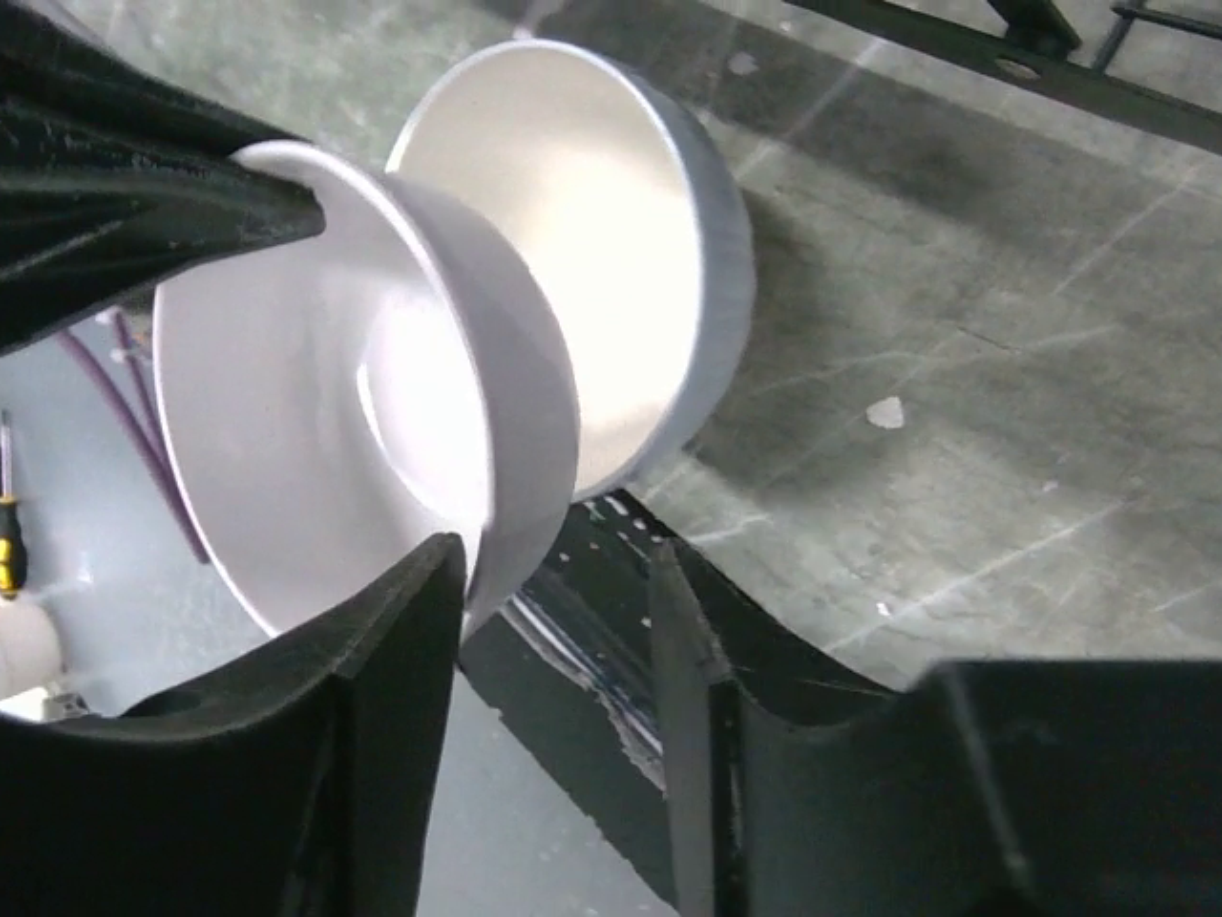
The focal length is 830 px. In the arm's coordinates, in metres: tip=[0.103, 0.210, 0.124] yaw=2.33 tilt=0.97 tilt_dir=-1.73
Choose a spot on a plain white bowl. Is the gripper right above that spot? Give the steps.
Plain white bowl: pixel (369, 411)
Spot straight below the gripper: (841, 472)
Error right in the picture ≈ -0.085 m
Error up in the picture ≈ 0.020 m
Picture right, in the arm's axes = (cos(yaw), sin(yaw)) = (cos(2.33), sin(2.33)) = (-0.688, 0.725)
Picture up, in the arm's axes = (-sin(yaw), cos(yaw)) = (-0.725, -0.688)
Move = error right × picture right + error up × picture up = -0.085 × (-0.688, 0.725) + 0.020 × (-0.725, -0.688) = (0.044, -0.075) m
Goal = tip + move = (0.103, 0.210) + (0.044, -0.075) = (0.147, 0.135) m
Length of the move = √(0.044² + (-0.075)²) = 0.087 m
Lined up (within 0.02 m)? 0.087 ≥ 0.02, so no
